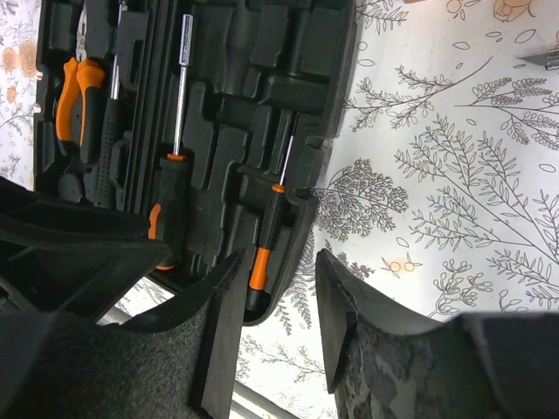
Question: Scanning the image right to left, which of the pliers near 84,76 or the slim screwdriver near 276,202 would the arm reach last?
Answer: The pliers

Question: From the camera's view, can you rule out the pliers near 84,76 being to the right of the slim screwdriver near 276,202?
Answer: Yes

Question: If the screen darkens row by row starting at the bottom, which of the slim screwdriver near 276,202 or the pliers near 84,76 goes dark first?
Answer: The slim screwdriver

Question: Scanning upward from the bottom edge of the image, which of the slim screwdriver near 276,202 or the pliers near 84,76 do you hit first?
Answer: The slim screwdriver

